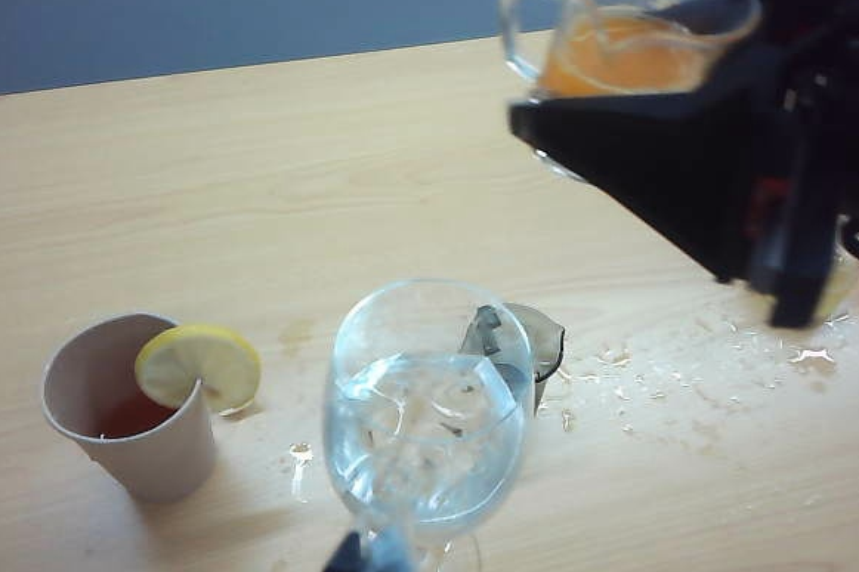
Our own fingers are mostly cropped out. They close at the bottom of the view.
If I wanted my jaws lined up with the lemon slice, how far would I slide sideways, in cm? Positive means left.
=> 11.0
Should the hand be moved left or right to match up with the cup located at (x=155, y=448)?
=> left
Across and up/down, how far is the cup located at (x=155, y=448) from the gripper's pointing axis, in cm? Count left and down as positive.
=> (12.5, 14.3)
